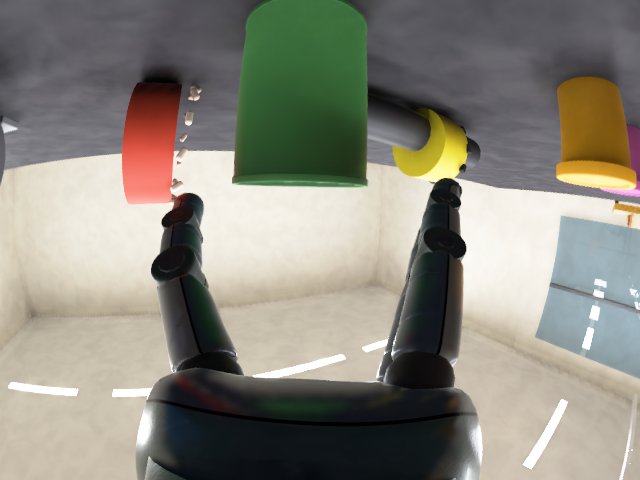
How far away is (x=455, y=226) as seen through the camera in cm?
8.0

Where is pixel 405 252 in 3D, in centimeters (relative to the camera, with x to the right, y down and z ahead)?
(204.2, 29.9, 596.9)

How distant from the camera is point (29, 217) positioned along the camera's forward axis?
2866mm

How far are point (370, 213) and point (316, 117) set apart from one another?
6646 millimetres

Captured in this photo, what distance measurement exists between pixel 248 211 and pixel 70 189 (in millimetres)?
3883

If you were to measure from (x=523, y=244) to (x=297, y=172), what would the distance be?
4.69 m

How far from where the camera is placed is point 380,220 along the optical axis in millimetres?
6738

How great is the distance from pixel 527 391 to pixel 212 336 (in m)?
4.26

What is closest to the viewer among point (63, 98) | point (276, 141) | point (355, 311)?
point (276, 141)

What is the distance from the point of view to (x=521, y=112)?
0.568 feet

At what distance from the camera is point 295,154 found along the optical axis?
0.299 feet

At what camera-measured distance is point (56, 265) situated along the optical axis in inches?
131.23

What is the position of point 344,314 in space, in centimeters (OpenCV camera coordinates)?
(50.6, 154.0, 520.1)

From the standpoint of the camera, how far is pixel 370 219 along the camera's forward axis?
6.61 metres

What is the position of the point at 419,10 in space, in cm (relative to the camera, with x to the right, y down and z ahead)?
(4.7, -10.9, 8.3)

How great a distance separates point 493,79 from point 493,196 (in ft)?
15.64

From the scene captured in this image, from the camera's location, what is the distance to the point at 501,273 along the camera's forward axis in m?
3.76

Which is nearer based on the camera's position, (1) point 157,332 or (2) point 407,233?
(1) point 157,332

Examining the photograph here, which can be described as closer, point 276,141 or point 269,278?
point 276,141

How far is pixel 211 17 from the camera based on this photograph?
0.294 feet

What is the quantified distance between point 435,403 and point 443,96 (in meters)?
0.23

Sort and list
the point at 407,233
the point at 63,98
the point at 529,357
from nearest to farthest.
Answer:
1. the point at 63,98
2. the point at 529,357
3. the point at 407,233

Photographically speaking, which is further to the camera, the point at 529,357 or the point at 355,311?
the point at 355,311
